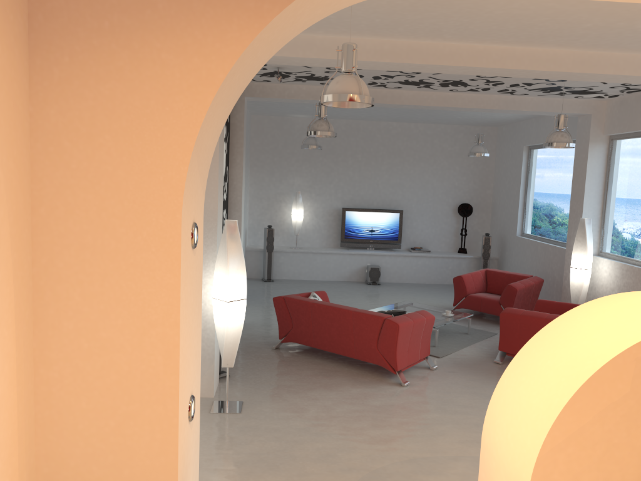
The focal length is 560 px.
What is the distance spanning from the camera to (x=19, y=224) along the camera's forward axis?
5.88 ft

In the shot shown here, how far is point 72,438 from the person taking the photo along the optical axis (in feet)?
6.45

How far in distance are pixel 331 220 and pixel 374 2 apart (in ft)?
27.8

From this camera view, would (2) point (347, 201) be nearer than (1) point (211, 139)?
No

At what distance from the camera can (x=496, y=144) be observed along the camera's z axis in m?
12.5

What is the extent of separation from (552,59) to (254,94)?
4.10 meters

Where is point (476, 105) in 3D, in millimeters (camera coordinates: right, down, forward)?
(2268, -1967, 8094)

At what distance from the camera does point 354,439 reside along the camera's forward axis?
4.72m

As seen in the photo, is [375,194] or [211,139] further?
[375,194]

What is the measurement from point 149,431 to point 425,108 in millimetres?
7193

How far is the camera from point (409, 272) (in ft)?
39.7

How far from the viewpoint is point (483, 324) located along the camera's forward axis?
346 inches

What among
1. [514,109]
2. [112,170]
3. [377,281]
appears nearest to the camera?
[112,170]

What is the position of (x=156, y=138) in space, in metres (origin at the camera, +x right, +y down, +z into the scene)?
(-0.55, -0.34, 1.87)

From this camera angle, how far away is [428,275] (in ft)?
39.8

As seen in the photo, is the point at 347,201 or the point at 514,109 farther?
the point at 347,201

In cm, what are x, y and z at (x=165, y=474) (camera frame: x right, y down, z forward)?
(-56, 84, 200)

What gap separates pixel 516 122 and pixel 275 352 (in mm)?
7459

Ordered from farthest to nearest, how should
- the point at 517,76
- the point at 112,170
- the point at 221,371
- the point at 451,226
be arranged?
the point at 451,226 → the point at 221,371 → the point at 517,76 → the point at 112,170

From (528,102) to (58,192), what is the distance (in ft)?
25.0

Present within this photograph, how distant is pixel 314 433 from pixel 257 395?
0.98 metres

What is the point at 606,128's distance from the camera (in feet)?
26.8

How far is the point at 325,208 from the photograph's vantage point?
40.8 ft
